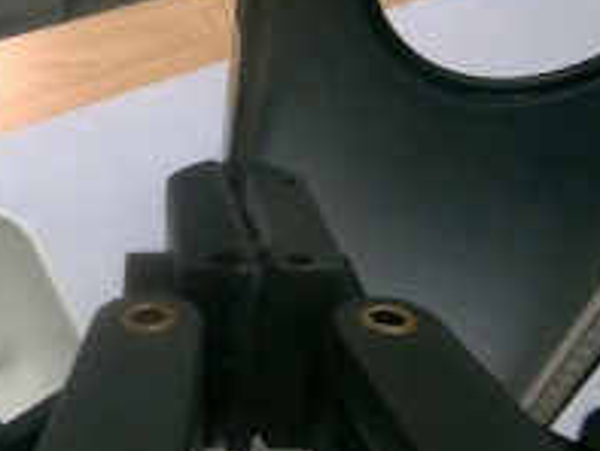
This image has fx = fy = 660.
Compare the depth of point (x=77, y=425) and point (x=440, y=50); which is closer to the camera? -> Point (x=77, y=425).
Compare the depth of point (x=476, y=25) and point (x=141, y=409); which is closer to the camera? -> Point (x=141, y=409).
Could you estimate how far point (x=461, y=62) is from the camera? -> 49.4 centimetres.
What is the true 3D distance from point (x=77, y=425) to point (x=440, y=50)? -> 47.4 centimetres.
